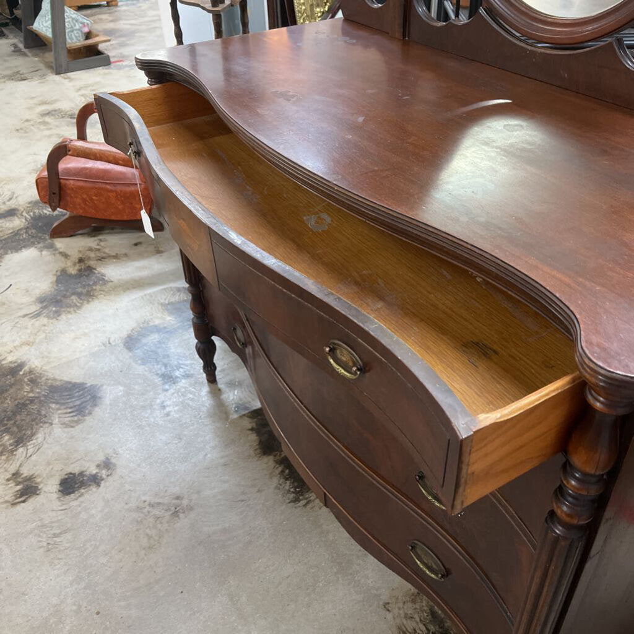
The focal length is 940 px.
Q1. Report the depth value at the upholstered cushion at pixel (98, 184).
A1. 3.36 m

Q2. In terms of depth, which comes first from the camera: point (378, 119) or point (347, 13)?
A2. point (378, 119)

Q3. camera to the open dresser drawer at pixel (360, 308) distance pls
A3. 1.59 m

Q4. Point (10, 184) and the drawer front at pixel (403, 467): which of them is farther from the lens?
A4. point (10, 184)

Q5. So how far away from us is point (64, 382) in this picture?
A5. 2.75 m

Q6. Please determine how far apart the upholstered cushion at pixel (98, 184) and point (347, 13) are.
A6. 1.39 m

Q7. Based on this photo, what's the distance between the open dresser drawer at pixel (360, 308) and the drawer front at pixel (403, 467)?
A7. 0.31 m

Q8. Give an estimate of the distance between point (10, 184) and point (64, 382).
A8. 1.66 m

